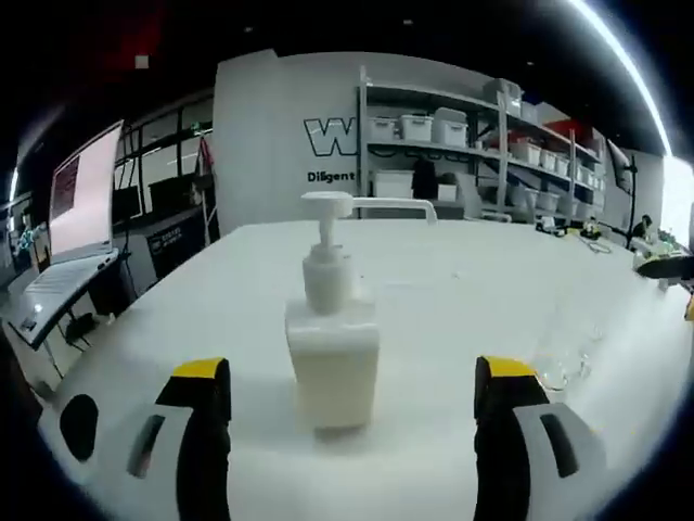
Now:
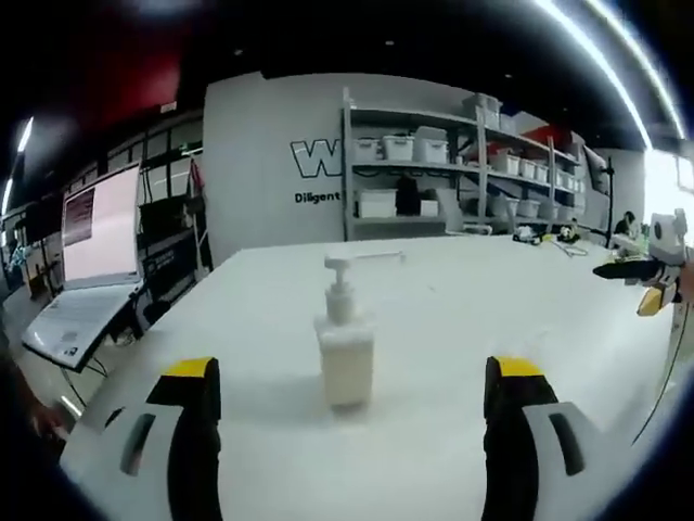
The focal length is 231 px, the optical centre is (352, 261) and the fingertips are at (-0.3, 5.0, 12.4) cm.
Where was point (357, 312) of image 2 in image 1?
[354, 294]
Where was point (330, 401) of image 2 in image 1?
[312, 423]
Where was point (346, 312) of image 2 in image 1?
[336, 293]
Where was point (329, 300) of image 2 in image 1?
[307, 271]
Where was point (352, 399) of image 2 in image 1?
[347, 424]
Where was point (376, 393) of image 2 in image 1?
[379, 412]
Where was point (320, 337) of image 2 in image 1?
[291, 332]
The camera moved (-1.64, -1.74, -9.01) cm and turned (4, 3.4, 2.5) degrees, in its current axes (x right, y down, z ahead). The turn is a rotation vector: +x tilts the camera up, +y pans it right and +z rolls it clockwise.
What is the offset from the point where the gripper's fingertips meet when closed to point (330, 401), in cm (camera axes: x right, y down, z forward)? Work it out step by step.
In image 1: (312, 423)
Lens distortion: too large to triangulate
Depth ≈ 24.4 cm
Right of the camera ≈ -2.8 cm
Down from the camera ≈ 17.1 cm
Offset = (right, down, depth) - fingertips = (-2.8, 17.1, 24.4) - (-0.3, 5.0, 12.4) = (-2.5, 12.1, 12.0) cm
Between the fingers? no
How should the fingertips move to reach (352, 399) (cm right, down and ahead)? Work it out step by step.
In image 1: (347, 424)
Lens distortion: large, but it has little effect on this depth
Without the rotation = (347, 424) rotated by (-4, -3.4, -2.5) degrees = (340, 450)
Disparity in y = 450 - 399 = 51 px
Pixels from centre = 450 - 261 = 189 px
Depth = (focal length * move down - pixels from centre * move ahead) / disparity = (231 * (-1.74) - 189 * (-9.01)) / 51 = (-401.94 - (-1702.89)) / 51 = 1300.95 / 51 = 25.5 cm
Right of the camera ≈ 0.0 cm
Down from the camera ≈ 17.6 cm
Offset = (right, down, depth) - fingertips = (0.0, 17.6, 25.5) - (-0.3, 5.0, 12.4) = (0.3, 12.6, 13.1) cm
Between the fingers? no
